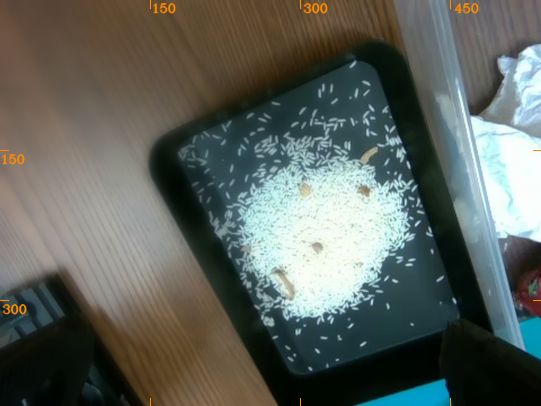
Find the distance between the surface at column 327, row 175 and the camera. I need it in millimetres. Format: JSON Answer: {"answer_mm": 292}
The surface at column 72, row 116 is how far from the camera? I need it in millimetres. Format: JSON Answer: {"answer_mm": 292}
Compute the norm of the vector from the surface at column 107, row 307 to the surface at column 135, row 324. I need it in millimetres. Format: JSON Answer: {"answer_mm": 31}
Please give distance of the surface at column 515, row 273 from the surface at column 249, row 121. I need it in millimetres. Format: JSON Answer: {"answer_mm": 254}
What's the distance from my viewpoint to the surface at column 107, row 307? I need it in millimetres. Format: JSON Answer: {"answer_mm": 346}
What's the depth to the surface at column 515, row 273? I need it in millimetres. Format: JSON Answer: {"answer_mm": 305}
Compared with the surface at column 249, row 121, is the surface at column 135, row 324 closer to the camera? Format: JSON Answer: {"answer": false}
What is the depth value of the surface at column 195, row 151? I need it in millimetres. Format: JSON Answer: {"answer_mm": 293}
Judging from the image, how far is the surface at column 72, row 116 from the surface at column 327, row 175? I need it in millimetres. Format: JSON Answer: {"answer_mm": 210}
